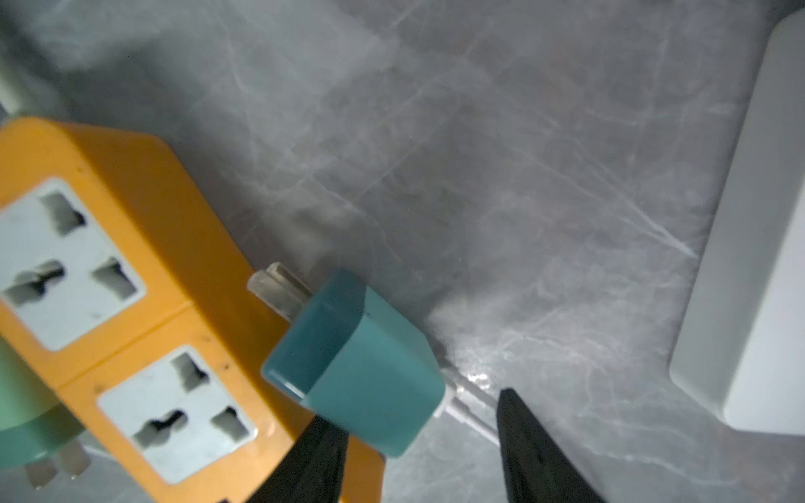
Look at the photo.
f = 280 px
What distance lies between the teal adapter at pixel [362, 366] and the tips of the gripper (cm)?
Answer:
3.1 centimeters.
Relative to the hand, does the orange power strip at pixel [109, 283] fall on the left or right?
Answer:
Left.
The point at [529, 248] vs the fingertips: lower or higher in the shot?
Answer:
Higher.
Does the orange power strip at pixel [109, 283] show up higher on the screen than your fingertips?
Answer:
Yes.
